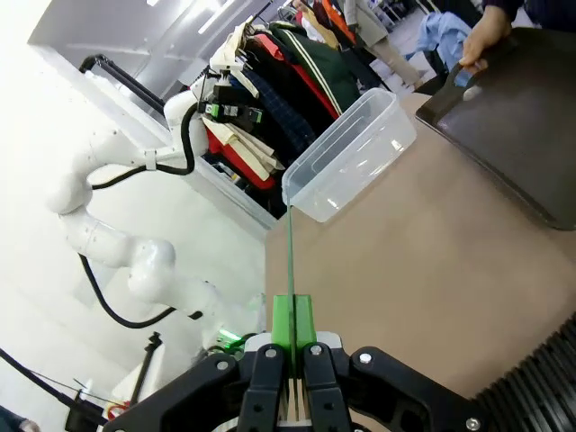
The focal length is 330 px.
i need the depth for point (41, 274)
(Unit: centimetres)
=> ~202.9cm
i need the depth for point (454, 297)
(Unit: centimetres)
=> ~33.0cm
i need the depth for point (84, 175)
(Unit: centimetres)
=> ~73.7cm
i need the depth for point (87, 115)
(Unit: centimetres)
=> ~158.3cm
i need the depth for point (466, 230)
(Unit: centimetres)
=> ~37.9cm
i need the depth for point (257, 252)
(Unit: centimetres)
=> ~202.6cm
